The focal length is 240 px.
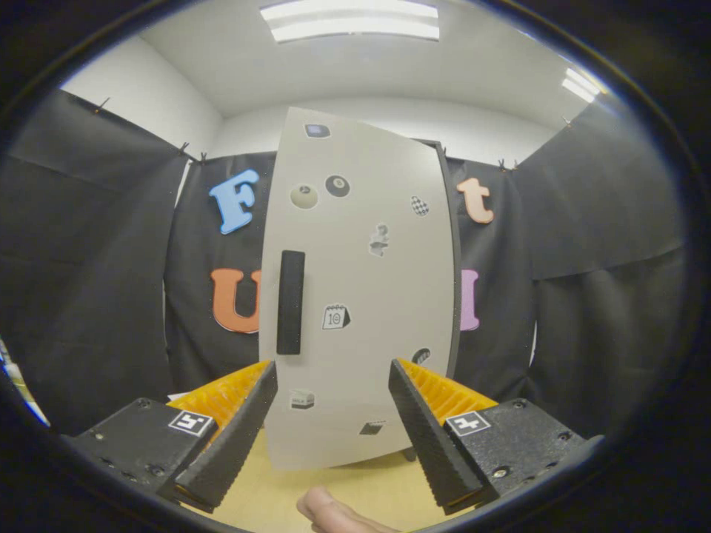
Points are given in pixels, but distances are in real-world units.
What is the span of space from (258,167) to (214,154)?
3.482 ft

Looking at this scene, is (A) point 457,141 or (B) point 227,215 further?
(A) point 457,141

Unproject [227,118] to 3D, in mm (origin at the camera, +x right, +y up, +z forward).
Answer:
(-1244, 1767, 1691)

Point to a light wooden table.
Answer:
(292, 496)

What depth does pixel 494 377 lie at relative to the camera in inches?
36.69

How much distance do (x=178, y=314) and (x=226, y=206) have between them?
632 millimetres

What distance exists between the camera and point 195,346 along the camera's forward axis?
82.3 centimetres

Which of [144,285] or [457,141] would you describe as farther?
[457,141]

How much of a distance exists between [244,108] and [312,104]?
26.74 inches

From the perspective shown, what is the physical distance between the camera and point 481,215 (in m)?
1.052

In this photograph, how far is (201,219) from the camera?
0.959 metres

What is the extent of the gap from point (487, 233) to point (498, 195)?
0.279m

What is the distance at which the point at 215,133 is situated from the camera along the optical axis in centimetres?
162.9

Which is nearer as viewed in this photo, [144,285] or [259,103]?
[144,285]

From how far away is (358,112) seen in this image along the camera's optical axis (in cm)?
162.7

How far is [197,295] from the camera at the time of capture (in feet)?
2.881

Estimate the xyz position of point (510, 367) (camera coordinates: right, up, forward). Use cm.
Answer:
(82.6, -58.5, 92.3)

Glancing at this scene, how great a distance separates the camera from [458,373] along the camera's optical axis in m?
0.971

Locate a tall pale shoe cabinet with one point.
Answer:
(358, 296)

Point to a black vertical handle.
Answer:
[290, 302]
